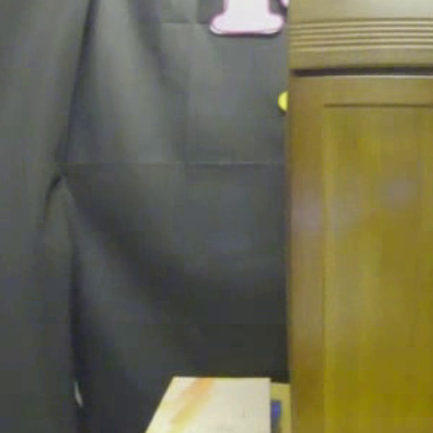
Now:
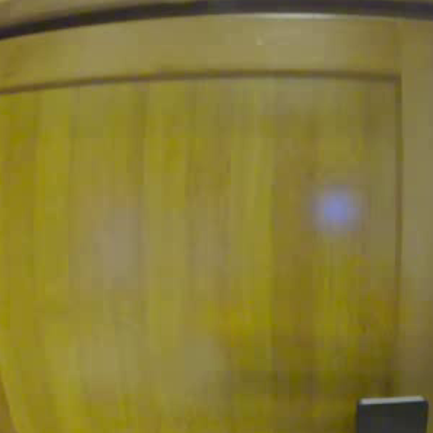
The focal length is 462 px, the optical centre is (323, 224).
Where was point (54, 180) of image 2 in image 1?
[374, 154]
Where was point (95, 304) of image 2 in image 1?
[394, 214]
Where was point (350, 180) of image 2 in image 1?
out of view
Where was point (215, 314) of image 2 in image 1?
out of view
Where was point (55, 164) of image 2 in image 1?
[374, 147]
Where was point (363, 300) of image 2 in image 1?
out of view
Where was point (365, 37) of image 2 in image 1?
out of view
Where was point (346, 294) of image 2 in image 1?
out of view
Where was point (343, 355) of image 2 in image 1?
out of view
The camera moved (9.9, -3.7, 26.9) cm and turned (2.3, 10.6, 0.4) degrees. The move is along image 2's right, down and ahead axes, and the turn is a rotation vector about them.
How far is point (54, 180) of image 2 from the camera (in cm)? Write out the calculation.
In image 1: (374, 154)
Lens distortion: too large to triangulate
Estimated depth ≈ 20.3 cm
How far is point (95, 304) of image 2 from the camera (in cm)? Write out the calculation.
In image 1: (394, 214)
Lens distortion: too large to triangulate
Estimated depth ≈ 20.7 cm
